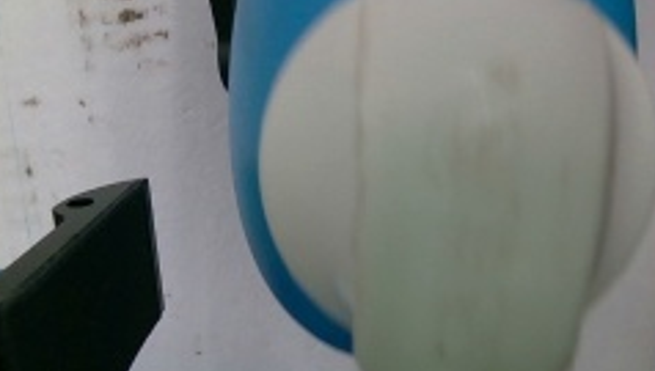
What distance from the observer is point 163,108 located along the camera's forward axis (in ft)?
0.888

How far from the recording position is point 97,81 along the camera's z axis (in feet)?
0.889

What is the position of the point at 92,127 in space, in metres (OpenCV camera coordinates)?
(-0.105, -0.026, 0.275)

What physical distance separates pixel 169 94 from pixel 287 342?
4.99 inches

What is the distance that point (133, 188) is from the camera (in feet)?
0.331

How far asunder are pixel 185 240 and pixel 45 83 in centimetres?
9.3

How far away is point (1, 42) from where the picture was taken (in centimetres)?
27.2

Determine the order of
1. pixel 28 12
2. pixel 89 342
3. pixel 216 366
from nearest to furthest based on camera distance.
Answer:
pixel 89 342
pixel 28 12
pixel 216 366

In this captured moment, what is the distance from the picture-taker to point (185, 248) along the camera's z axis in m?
0.282

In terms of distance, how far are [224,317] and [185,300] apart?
2.0 cm

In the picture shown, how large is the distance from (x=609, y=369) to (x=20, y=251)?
0.934 ft

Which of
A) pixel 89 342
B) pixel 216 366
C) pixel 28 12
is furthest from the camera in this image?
pixel 216 366

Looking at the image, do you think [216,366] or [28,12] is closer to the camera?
[28,12]

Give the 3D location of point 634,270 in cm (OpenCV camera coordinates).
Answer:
(14.2, 4.0, 26.6)

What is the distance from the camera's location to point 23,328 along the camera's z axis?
7.0cm

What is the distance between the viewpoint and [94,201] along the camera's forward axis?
9.6 cm

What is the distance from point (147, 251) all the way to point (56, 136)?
195 mm

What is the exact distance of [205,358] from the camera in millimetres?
291

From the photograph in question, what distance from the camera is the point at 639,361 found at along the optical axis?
274 millimetres

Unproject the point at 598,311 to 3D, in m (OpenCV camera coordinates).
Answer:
(0.128, 0.060, 0.272)

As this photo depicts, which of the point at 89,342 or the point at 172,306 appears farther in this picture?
the point at 172,306

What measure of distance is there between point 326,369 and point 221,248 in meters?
0.077
